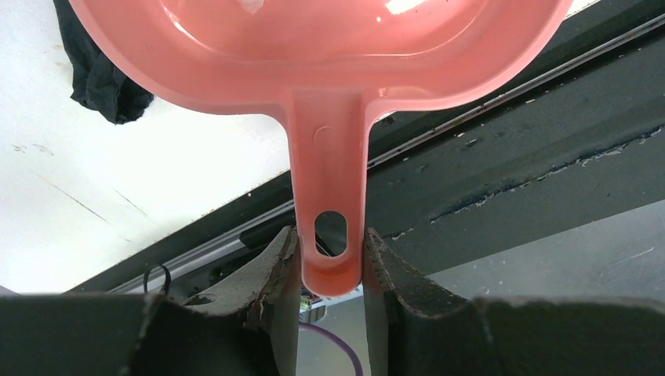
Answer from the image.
A gripper closing on the handle needs an opening of about 3 centimetres.
The estimated length of the handle is 8 centimetres.
